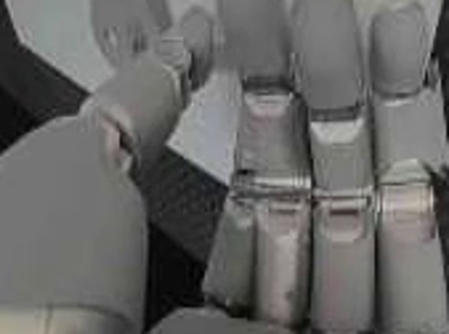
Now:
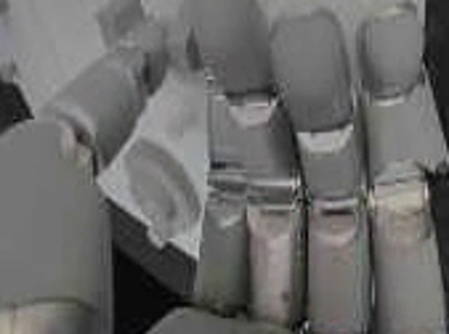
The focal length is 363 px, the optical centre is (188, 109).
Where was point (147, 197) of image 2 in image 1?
[111, 30]
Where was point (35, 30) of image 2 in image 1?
out of view
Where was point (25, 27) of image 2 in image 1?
out of view
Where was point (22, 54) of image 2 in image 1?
out of view
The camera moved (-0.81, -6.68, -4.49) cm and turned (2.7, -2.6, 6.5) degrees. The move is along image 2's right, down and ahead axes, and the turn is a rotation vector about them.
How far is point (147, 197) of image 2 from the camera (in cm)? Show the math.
Same point in image 1: (111, 30)
Lens distortion: too large to triangulate
Depth by eye ≈ 23.5 cm
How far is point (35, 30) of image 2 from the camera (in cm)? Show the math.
Same point in image 1: out of view, so can't triangulate
Depth by eye ≈ 23.9 cm
